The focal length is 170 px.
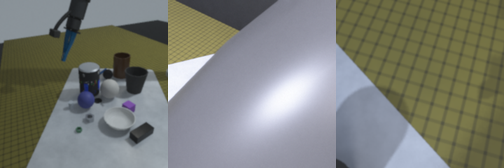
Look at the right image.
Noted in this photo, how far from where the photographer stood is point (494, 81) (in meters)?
0.203

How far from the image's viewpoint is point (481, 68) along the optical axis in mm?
209

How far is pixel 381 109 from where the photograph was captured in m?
0.204

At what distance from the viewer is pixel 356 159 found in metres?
0.192

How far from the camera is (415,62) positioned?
0.217 m

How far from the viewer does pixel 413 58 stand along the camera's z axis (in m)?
0.219

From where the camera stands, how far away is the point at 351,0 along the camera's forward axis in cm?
24.9

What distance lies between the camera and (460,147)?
0.186 m
